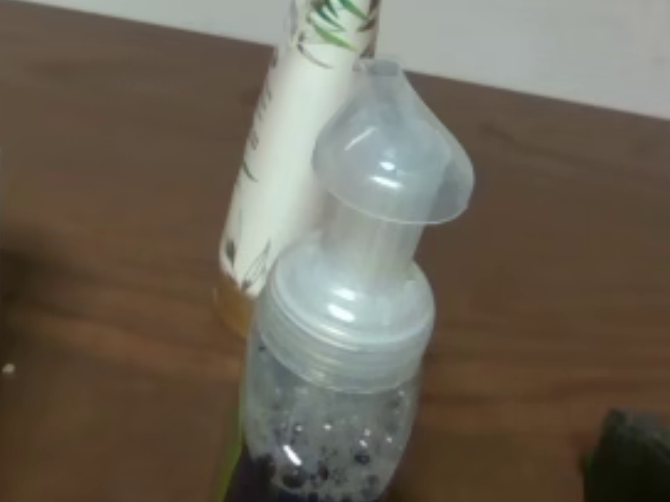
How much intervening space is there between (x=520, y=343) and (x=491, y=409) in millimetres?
50

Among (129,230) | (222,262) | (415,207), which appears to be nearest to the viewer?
(415,207)

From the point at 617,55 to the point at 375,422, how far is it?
0.48m

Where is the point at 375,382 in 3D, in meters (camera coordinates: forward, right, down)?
(0.181, 0.008, 0.028)

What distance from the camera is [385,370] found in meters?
0.18

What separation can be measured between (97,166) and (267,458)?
0.895ft

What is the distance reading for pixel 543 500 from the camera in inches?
12.86

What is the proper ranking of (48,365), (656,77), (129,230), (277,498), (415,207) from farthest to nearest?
(656,77), (129,230), (48,365), (277,498), (415,207)

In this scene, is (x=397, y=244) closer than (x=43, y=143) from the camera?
Yes

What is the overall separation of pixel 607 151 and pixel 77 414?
0.41m

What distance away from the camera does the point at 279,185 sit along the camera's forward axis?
11.85 inches

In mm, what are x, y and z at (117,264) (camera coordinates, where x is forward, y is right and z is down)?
(365, -102, 7)

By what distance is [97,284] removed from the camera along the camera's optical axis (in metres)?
0.35

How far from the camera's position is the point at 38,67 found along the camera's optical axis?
48.4 centimetres

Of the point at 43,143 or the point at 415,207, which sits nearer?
the point at 415,207

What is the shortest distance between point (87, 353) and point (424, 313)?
18.3cm

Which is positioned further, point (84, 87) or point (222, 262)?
point (84, 87)

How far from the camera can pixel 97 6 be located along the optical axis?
555 millimetres

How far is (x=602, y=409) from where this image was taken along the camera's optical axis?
1.227 feet

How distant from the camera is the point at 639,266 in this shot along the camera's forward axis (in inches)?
18.56

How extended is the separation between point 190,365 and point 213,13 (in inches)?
12.60

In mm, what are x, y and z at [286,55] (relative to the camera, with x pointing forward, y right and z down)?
(279, -17, -69)

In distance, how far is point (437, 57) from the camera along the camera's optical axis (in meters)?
0.59
